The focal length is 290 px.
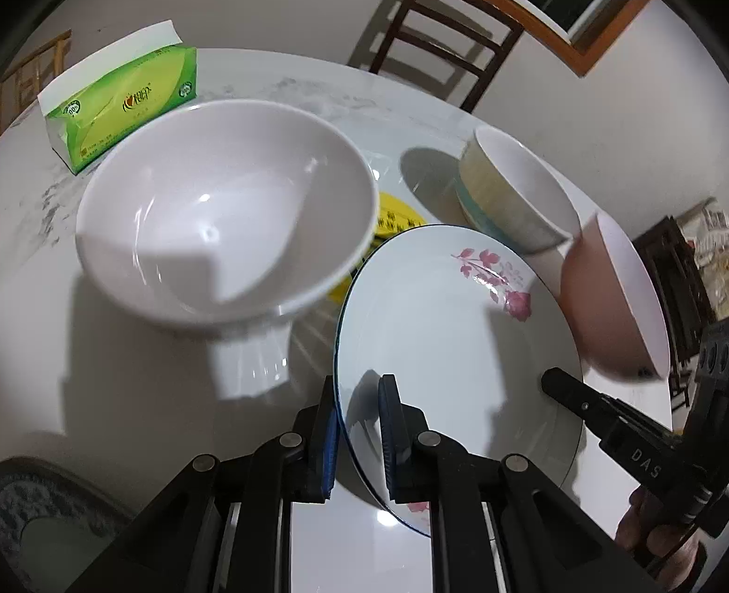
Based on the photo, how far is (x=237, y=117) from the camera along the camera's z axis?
0.108 metres

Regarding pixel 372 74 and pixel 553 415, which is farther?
pixel 372 74

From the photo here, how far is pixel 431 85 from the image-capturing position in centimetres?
77.0

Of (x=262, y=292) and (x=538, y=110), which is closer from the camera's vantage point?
(x=262, y=292)

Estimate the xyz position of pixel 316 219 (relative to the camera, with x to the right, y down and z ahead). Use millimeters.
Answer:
(-23, -36, 132)

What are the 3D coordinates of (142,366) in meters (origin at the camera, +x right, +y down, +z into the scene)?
(-0.100, 0.030, 0.099)

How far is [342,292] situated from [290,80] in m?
0.262

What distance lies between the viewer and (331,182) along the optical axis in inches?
4.81

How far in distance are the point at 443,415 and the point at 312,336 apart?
80 millimetres

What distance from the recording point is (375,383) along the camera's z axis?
12.7 cm

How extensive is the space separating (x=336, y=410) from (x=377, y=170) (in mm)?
178

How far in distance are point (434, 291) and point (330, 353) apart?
0.070 m

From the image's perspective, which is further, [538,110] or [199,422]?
[538,110]

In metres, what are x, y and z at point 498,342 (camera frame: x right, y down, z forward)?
(0.086, 0.029, 0.168)

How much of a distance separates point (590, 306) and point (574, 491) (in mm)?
149

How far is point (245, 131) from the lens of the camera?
11.4 cm

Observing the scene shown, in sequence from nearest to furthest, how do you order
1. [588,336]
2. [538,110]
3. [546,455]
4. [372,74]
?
1. [546,455]
2. [588,336]
3. [372,74]
4. [538,110]

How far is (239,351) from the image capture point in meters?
0.119

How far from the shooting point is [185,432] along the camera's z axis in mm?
94

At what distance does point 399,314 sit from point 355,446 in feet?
0.246

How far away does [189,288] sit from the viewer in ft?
0.400

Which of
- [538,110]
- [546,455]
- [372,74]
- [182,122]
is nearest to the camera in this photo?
[182,122]

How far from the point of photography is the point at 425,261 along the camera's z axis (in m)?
0.159
